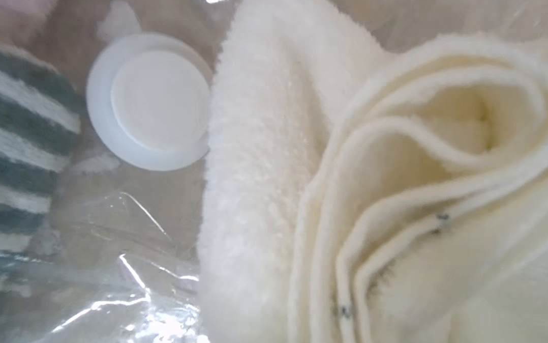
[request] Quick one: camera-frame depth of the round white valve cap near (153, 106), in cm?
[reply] The depth is 14.2 centimetres.
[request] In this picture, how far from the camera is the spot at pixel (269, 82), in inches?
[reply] Close to 3.6 inches.
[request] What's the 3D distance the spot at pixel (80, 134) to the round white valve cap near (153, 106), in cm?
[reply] Approximately 4.6 centimetres.
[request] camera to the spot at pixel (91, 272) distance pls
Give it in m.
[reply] 0.164 metres.
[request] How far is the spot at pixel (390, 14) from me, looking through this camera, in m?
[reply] It's roughly 0.186 metres from the lens.
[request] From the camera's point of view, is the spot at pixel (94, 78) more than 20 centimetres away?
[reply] no
